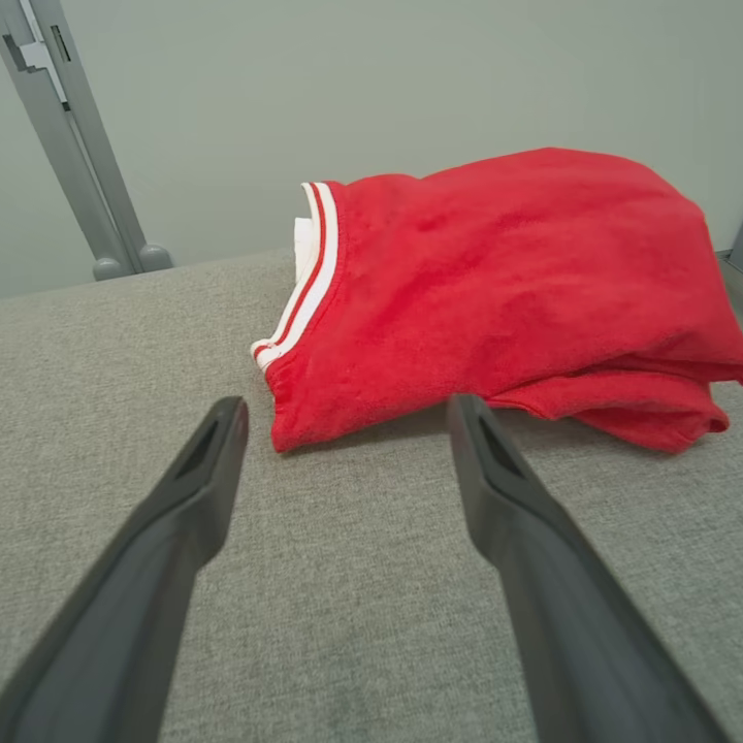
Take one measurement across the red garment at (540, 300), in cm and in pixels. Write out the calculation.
Actual size ≈ 18.2 cm
Endpoints: (291, 299), (728, 301)
Size in pixels = √((728 - 291)² + (301 - 299)²) = 437 px
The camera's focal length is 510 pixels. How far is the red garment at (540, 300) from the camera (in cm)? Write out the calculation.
Depth = focal length × actual size / size in pixels = 510 × 18.2 / 437 = 21.2 cm
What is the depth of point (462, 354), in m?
0.203
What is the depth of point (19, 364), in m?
0.288
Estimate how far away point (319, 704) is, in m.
0.151
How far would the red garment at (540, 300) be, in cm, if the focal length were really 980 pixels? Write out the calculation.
Depth = focal length × actual size / size in pixels = 980 × 18.2 / 437 = 40.8 cm
